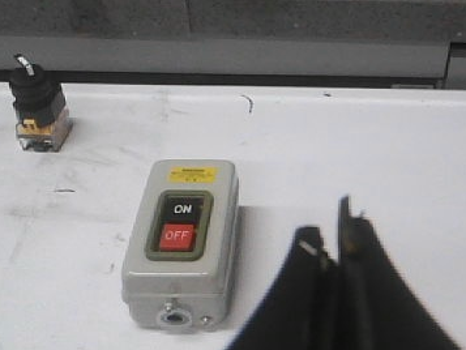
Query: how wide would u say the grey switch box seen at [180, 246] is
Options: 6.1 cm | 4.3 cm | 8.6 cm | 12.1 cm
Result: 6.1 cm
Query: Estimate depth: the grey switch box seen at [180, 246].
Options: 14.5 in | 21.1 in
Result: 14.5 in
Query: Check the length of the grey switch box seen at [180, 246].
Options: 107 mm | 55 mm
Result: 107 mm
